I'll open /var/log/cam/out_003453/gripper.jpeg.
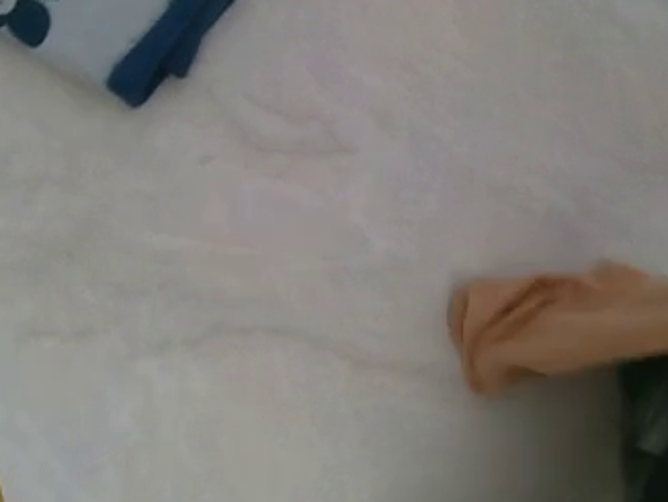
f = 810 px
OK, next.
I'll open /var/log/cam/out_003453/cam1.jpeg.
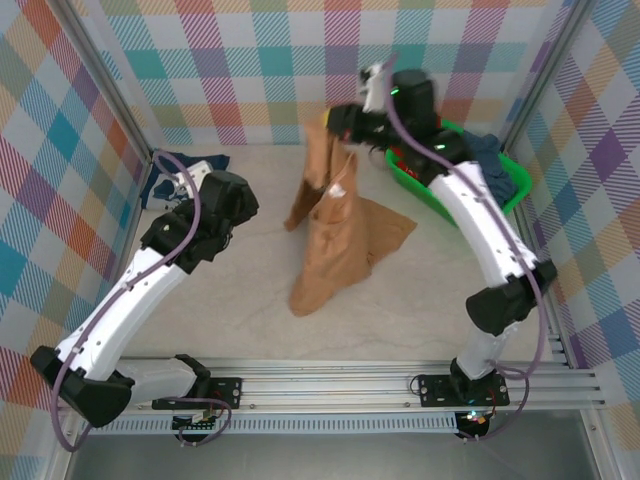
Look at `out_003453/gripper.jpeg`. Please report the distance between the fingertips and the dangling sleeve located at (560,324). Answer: 28.5 centimeters
